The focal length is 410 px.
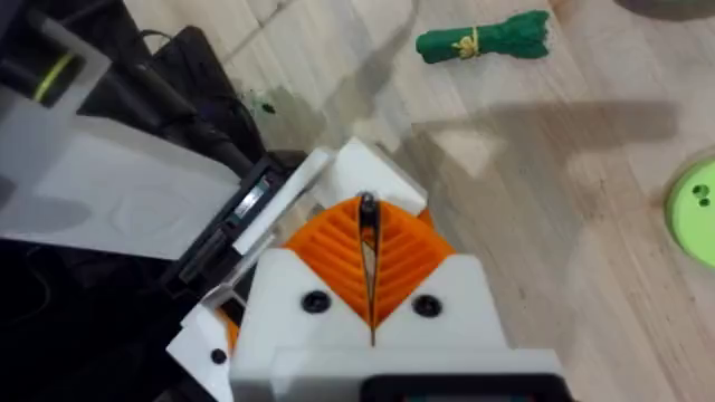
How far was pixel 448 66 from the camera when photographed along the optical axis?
35.1 centimetres

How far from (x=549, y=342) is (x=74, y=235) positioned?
0.366 meters

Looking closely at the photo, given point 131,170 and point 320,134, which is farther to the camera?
point 320,134

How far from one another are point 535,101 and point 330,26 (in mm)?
193

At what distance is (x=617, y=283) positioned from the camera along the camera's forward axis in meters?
0.339

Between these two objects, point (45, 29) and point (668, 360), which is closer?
point (45, 29)

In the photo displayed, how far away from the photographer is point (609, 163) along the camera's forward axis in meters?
0.326

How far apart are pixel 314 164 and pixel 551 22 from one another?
24.2cm

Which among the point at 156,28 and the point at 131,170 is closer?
the point at 131,170

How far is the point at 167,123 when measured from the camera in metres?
0.225

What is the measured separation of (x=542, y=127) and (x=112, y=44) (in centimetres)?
45.4

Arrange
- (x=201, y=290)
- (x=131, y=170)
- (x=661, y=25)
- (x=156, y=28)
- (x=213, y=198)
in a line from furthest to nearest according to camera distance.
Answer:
(x=156, y=28)
(x=661, y=25)
(x=201, y=290)
(x=213, y=198)
(x=131, y=170)

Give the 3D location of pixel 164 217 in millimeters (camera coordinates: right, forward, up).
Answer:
(-93, 192, -10)

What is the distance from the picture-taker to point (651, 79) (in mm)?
308

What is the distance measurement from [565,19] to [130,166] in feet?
1.051

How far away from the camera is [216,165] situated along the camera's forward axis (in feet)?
0.682

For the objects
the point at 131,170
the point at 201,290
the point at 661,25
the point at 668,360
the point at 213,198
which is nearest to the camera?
the point at 131,170

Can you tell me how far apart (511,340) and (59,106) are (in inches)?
14.71

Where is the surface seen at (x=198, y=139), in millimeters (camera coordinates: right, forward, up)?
(-92, 230, 32)

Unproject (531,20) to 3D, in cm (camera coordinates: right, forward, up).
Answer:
(12.7, 30.6, 13.1)

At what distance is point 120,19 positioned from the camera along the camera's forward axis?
1.475 feet

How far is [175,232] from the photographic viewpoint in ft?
0.657

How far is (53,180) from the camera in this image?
153 mm
